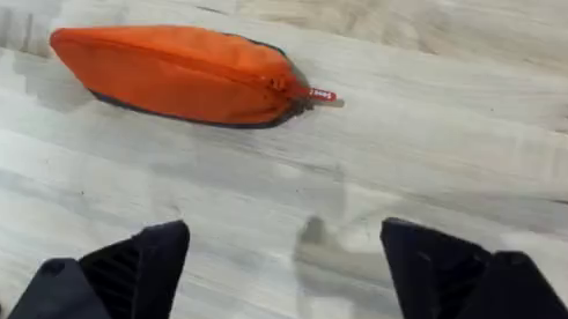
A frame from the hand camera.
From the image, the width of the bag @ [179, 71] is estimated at 8.6cm.
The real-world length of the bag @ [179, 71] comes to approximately 24.4cm.
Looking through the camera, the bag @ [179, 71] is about 35.4cm away.
